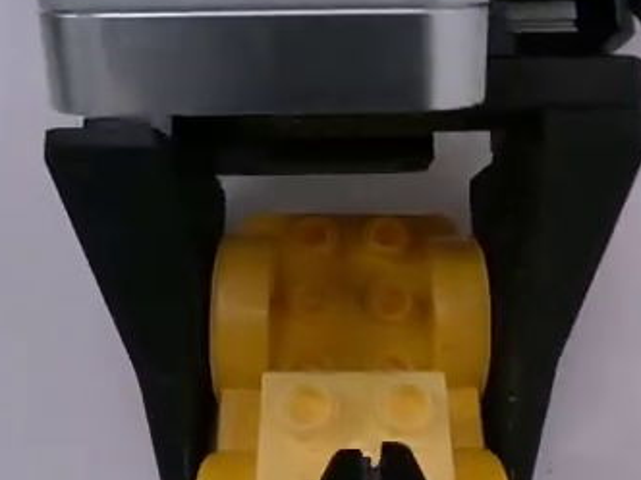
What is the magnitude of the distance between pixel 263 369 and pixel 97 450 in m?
0.05

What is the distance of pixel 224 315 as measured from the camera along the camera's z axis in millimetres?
145

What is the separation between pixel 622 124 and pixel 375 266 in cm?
5.4

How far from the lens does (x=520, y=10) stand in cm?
12.1

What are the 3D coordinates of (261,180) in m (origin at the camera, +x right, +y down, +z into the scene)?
(-0.016, -0.017, 0.209)

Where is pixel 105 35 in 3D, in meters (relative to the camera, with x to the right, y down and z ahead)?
(-0.023, -0.022, 0.083)

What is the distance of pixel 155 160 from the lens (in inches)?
4.96

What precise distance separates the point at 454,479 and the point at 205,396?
0.05 m

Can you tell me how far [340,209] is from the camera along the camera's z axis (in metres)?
0.20

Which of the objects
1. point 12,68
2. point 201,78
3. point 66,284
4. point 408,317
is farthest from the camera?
point 12,68

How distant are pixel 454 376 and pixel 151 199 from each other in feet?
0.21

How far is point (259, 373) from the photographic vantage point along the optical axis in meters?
0.14

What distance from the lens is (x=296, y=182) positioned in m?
0.21

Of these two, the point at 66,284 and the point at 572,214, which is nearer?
the point at 572,214

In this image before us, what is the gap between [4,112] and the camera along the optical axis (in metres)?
0.23

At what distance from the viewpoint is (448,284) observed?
145 millimetres

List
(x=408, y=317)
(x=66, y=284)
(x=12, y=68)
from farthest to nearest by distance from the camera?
(x=12, y=68) → (x=66, y=284) → (x=408, y=317)

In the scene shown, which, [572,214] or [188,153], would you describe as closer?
[572,214]

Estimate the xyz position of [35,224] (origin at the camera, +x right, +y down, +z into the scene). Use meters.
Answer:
(-0.074, -0.004, 0.203)

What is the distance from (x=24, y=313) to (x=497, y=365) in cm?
11.6

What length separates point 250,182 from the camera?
0.21 metres

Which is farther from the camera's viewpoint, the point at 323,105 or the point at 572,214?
the point at 572,214

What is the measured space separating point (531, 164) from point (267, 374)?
57 mm
